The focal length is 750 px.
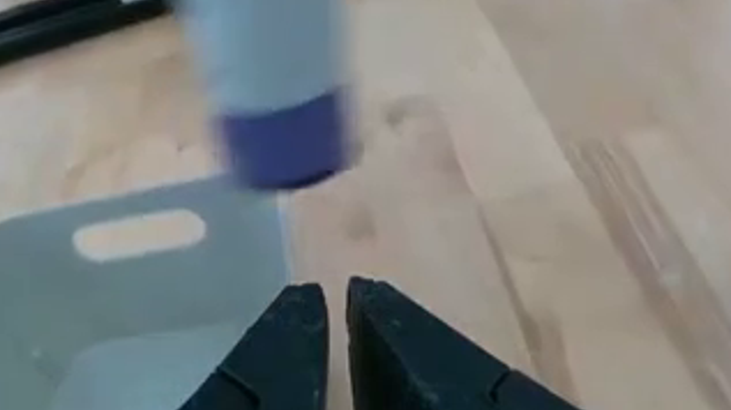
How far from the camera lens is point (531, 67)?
16.72 inches

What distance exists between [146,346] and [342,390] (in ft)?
0.312

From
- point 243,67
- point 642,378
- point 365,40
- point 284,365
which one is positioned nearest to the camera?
point 284,365

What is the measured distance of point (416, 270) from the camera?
13.21 inches

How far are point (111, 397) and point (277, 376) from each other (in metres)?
0.269

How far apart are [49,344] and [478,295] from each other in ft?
0.627

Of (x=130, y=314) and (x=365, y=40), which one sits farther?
(x=365, y=40)

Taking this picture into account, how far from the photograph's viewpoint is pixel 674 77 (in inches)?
15.45

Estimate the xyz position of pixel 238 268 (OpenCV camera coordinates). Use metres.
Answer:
(-0.053, 0.026, 0.306)

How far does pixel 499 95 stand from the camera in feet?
1.357

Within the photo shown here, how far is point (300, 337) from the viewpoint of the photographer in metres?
0.084

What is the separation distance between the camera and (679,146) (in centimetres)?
35.7

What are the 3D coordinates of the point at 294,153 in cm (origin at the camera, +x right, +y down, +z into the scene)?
(-1.7, -1.2, 17.0)

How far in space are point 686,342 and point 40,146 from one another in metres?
0.402

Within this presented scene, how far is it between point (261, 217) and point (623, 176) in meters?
0.166

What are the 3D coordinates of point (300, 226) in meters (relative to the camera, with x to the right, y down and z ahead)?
(-0.033, 0.011, 0.373)

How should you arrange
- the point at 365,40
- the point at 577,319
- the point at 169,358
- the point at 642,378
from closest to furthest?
the point at 642,378 → the point at 577,319 → the point at 169,358 → the point at 365,40

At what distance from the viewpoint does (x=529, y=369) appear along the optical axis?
11.40 inches

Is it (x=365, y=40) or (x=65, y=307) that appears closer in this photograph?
(x=65, y=307)

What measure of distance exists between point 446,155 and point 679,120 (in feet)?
0.350

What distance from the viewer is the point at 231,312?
32.2cm

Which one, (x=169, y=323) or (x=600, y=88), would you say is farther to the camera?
(x=600, y=88)

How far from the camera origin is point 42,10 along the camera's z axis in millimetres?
621
